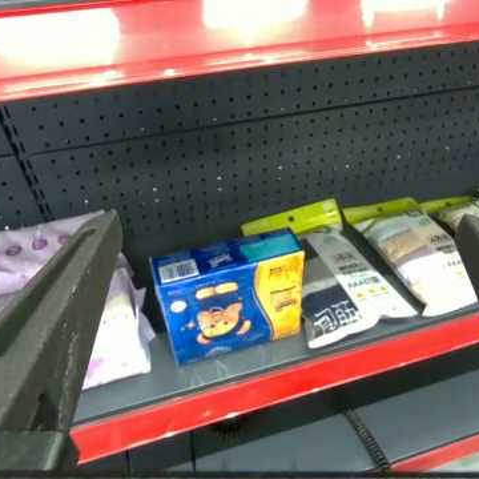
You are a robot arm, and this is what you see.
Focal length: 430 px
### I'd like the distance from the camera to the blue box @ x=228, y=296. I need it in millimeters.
I'd say 468 millimeters.

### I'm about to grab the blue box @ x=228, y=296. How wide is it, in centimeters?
Looks like 15.4 centimeters.

